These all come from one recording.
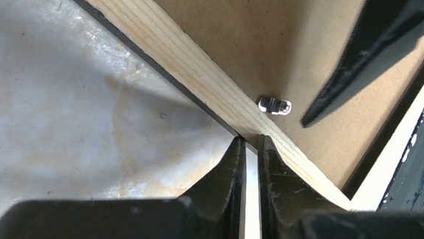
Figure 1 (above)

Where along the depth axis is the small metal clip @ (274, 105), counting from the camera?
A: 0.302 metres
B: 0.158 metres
B
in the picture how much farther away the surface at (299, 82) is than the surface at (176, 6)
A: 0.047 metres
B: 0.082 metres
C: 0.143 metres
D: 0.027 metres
A
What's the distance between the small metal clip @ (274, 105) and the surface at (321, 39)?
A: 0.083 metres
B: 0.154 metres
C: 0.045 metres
C
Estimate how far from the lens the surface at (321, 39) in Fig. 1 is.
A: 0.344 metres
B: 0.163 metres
B
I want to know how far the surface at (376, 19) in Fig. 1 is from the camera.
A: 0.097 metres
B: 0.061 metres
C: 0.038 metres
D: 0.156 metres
A
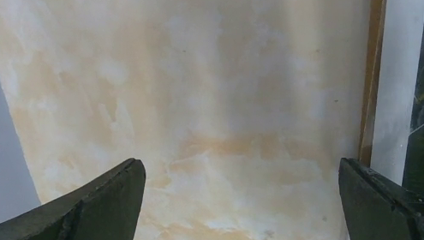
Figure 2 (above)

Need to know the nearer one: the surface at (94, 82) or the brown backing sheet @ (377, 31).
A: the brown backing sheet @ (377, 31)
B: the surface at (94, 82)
A
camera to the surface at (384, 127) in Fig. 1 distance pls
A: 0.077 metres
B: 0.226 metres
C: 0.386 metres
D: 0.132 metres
B
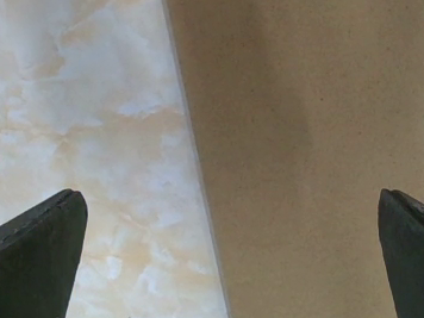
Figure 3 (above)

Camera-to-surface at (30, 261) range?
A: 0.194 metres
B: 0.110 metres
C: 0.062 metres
B
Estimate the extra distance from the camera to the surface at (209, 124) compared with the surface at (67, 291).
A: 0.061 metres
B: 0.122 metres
A
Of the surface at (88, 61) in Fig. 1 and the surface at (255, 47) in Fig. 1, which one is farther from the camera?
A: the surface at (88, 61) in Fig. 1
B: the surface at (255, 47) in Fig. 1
B
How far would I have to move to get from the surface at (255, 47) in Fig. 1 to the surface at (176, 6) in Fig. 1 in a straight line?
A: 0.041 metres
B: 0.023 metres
A
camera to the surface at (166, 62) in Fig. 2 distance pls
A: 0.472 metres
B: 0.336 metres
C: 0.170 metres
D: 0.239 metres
C
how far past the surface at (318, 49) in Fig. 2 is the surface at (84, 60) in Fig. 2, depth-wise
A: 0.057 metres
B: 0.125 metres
A
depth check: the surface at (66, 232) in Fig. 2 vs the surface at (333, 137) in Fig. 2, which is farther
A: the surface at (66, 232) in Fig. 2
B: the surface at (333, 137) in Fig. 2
B
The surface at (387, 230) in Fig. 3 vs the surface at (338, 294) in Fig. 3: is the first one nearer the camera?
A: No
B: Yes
B
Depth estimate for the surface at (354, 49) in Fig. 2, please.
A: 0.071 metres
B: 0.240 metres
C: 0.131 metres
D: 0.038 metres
C
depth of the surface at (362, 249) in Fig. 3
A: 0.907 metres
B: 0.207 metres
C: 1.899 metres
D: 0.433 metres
B
